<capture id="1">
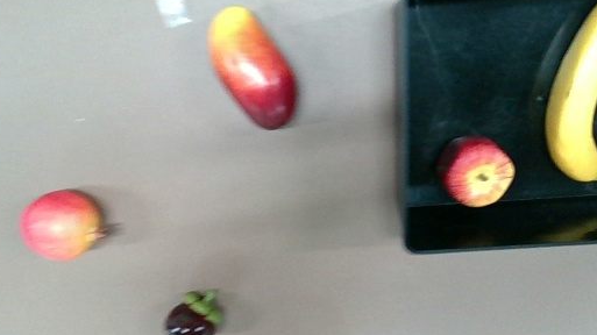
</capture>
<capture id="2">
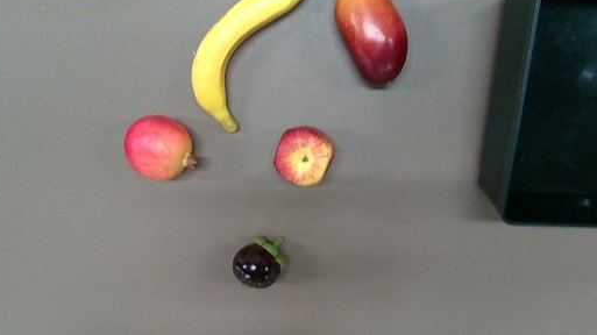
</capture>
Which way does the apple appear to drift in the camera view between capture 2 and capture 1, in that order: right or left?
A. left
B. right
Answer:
B
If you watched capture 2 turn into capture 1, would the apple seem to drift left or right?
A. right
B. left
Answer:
A
